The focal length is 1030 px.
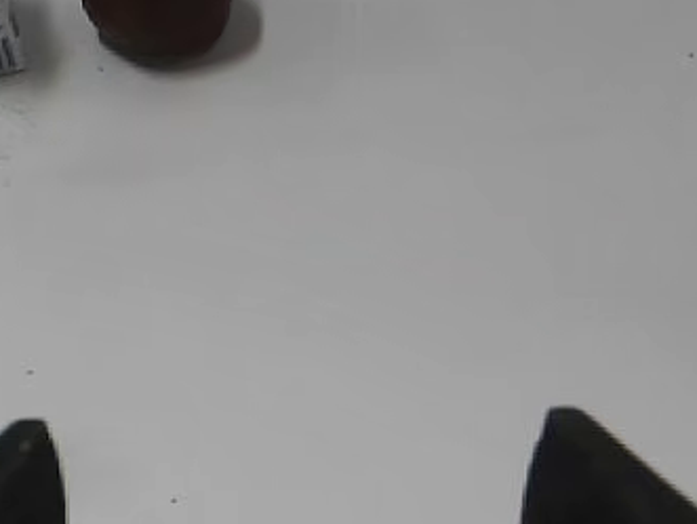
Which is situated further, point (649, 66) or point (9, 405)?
point (649, 66)

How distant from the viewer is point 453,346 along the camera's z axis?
1.225ft

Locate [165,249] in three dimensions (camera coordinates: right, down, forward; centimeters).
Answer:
(-7.3, -0.5, 40.8)

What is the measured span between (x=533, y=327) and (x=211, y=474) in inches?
5.02

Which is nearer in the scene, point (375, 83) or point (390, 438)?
point (390, 438)

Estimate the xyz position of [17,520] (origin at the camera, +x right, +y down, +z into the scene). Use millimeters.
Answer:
(-32, 25, 99)

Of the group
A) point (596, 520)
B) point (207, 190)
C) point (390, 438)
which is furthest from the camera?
point (207, 190)

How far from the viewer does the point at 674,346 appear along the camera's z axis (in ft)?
1.218

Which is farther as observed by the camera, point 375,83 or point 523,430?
point 375,83

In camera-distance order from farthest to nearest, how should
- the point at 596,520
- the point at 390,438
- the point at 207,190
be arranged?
the point at 207,190
the point at 390,438
the point at 596,520

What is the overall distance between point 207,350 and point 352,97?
0.483ft

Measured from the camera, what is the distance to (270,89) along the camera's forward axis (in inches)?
18.46

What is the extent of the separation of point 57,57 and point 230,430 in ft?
0.746

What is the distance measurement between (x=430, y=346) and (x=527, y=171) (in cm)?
9.8

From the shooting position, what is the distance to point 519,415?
0.354 m

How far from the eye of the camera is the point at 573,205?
416mm

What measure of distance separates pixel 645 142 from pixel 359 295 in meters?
0.143

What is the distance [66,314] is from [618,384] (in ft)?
0.667

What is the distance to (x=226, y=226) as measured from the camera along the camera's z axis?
1.362 ft

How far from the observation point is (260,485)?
1.112ft

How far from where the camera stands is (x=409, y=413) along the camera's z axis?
356 millimetres

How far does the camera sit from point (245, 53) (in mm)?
485

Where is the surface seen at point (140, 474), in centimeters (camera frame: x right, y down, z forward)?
(-7.0, 7.1, 34.3)
